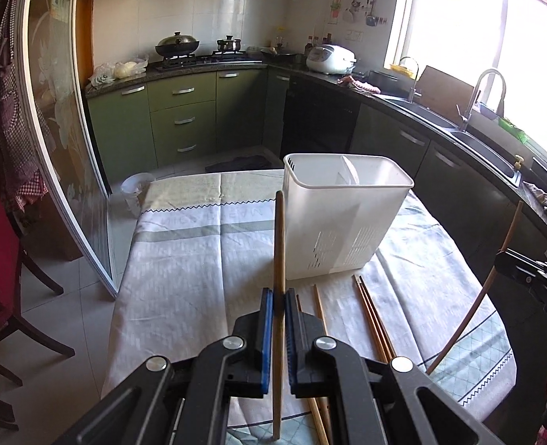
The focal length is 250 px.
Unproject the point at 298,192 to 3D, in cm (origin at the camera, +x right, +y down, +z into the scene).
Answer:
(2.2, -2.7, 22.1)

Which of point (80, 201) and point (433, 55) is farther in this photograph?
point (433, 55)

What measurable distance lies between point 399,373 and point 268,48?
2026 mm

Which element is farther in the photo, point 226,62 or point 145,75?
point 226,62

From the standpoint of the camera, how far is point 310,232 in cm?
25.8

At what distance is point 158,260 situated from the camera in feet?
1.07

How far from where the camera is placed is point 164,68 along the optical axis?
132.2cm

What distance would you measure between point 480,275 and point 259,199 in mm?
941

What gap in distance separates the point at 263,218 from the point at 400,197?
22.7 centimetres

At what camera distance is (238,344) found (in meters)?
0.08

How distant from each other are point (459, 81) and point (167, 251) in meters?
1.60

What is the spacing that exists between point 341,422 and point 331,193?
196 mm

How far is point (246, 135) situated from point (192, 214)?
5.292 feet

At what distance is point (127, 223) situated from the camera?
1335 mm

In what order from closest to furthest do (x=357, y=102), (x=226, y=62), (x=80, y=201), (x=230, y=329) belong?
(x=230, y=329), (x=80, y=201), (x=357, y=102), (x=226, y=62)

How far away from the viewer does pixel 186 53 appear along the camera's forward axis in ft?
4.42

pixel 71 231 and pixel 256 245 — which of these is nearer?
pixel 256 245

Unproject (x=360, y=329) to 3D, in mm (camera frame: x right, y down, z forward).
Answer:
(110, 135, 275)

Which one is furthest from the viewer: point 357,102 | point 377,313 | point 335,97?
point 335,97

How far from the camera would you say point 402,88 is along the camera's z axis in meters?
1.25

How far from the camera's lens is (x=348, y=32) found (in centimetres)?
139.1

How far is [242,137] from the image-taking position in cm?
186.6

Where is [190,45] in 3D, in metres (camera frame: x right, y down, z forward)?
(-0.575, -1.227, 1.290)
